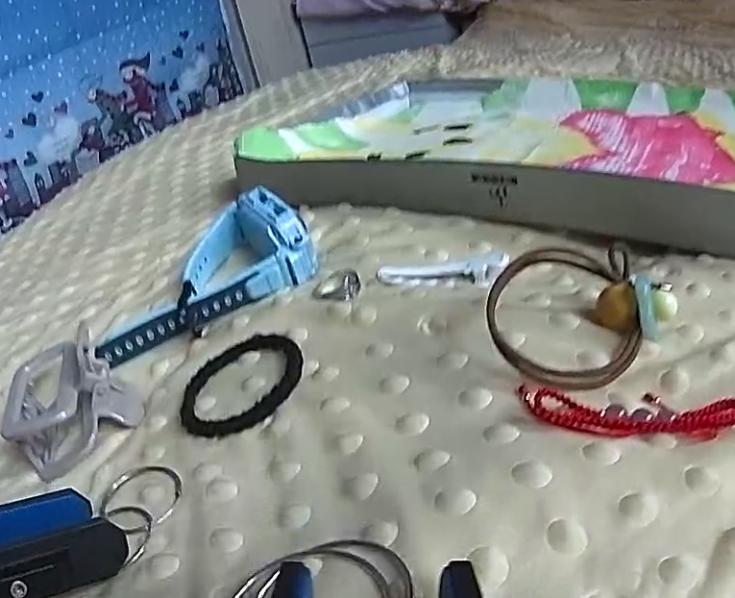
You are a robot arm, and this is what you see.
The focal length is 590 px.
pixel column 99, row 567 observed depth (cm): 14.7
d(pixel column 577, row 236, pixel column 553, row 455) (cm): 15.7
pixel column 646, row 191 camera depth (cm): 24.1
